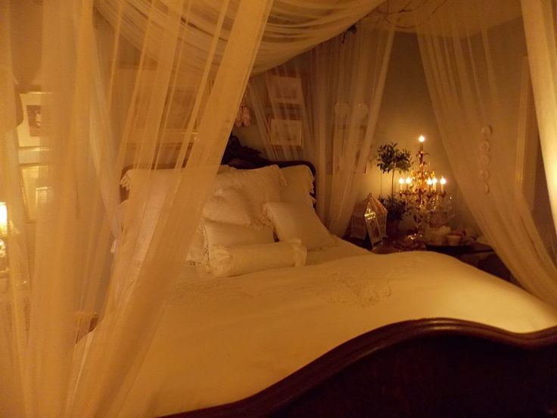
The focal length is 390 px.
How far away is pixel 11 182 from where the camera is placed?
0.87 m

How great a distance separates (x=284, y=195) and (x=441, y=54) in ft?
4.61

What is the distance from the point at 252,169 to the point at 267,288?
1.30m

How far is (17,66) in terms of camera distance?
3.11 feet

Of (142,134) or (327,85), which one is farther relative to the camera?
(327,85)

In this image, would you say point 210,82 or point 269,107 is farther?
point 269,107

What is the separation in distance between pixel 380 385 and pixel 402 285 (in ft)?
1.86

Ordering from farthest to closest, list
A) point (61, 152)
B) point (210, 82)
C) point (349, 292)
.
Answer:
1. point (349, 292)
2. point (210, 82)
3. point (61, 152)

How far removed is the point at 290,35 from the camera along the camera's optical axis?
7.02 feet

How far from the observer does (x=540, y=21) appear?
4.62 ft

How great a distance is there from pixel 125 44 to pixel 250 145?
83.3 inches

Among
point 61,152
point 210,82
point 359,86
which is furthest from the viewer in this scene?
point 359,86

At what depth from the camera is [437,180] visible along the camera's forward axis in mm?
3348

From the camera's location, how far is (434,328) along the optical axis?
1.26 m

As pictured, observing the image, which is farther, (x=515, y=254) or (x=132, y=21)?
(x=515, y=254)

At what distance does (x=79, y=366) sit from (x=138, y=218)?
36 cm

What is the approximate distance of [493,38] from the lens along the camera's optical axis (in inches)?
71.3

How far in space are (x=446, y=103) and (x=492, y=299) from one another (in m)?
0.97

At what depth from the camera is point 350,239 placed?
3.22 meters

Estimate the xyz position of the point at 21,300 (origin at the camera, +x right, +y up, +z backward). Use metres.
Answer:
(-0.58, -0.21, -0.88)

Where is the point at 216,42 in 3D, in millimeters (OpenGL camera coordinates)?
(-152, 403, -943)

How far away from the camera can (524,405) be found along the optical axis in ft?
4.92

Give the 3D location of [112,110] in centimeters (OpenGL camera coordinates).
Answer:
(-41, 24, -96)
